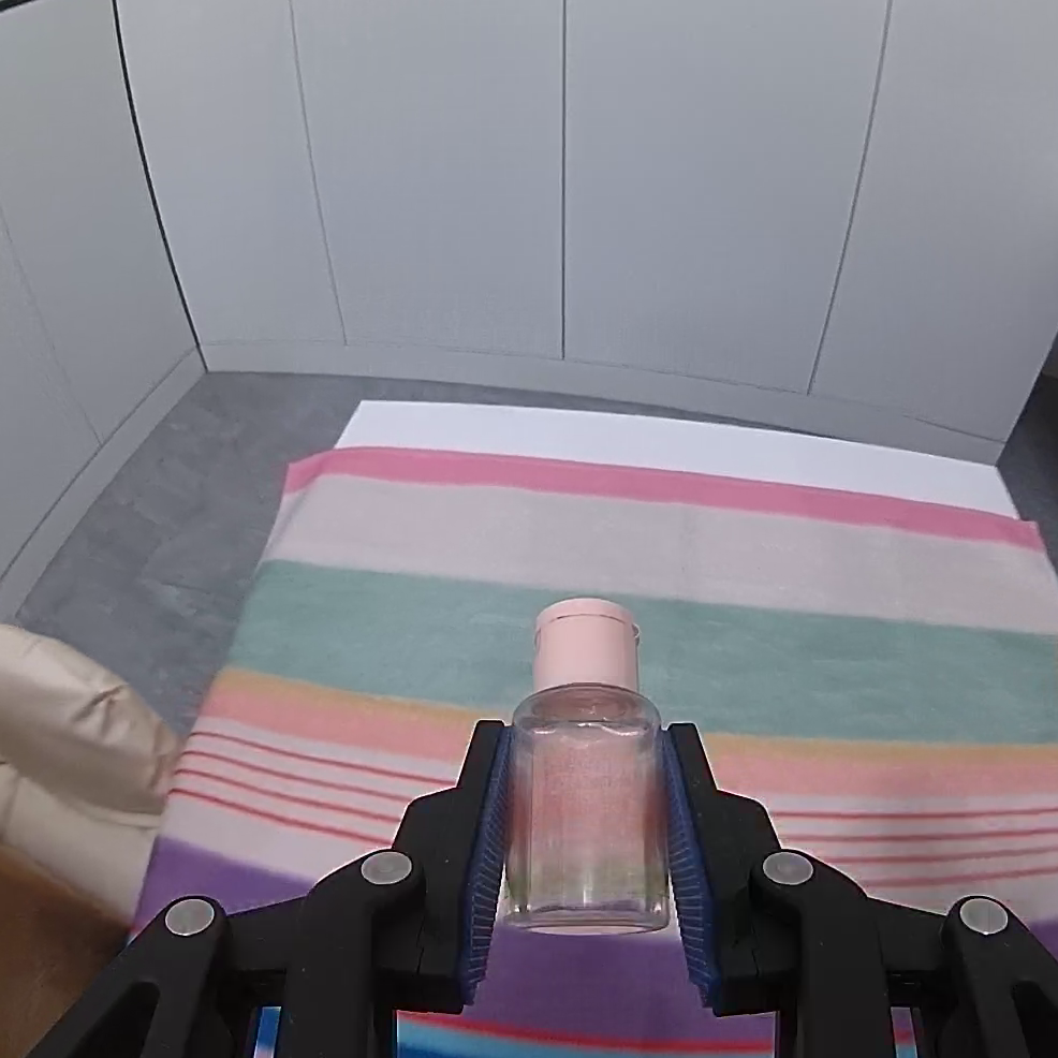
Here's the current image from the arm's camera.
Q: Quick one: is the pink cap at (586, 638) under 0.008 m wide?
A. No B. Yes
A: A. No
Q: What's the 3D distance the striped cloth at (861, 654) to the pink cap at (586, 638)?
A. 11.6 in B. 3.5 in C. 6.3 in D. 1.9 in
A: A. 11.6 in
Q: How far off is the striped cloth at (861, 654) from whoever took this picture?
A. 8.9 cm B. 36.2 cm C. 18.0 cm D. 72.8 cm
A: B. 36.2 cm
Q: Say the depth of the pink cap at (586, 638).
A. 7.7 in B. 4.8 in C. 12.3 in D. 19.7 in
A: B. 4.8 in
